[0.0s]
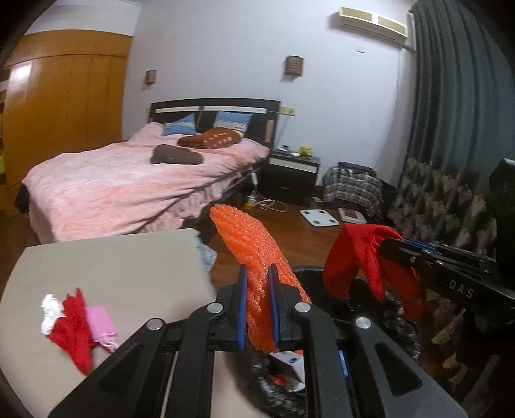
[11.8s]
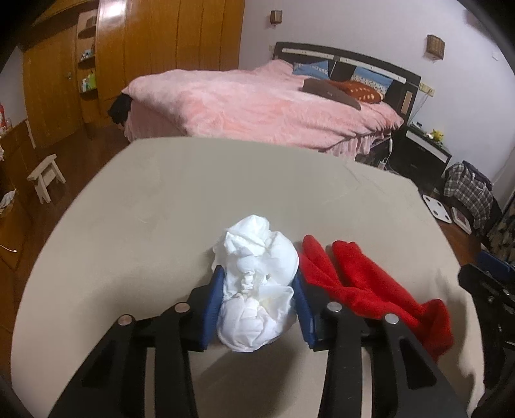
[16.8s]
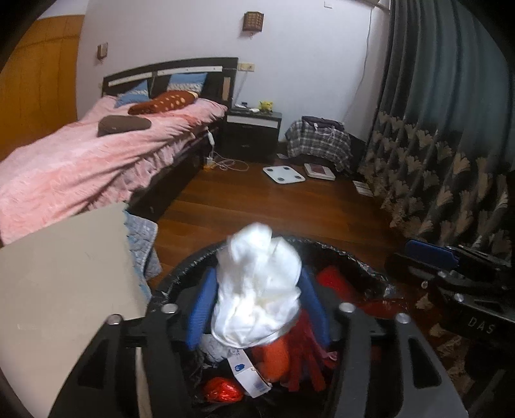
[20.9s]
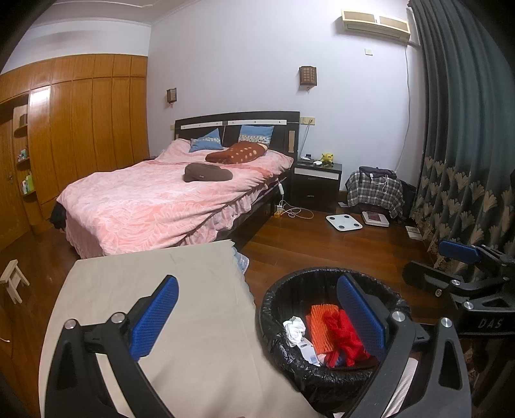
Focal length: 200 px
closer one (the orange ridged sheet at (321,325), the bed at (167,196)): orange ridged sheet
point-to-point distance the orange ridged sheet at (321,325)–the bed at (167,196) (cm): 88.6
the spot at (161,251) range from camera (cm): 55.9
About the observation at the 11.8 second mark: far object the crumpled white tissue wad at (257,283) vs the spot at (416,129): spot at (416,129)
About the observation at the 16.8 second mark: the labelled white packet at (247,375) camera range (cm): 20.4
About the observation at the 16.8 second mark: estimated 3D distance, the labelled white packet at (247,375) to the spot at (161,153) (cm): 106.4
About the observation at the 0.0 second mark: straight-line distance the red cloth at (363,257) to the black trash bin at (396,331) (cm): 25.8
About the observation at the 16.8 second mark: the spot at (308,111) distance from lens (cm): 172.7
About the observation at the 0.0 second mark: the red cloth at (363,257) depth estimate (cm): 16.9
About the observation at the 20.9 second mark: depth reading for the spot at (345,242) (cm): 147.4
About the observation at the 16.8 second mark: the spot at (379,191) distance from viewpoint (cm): 141.7
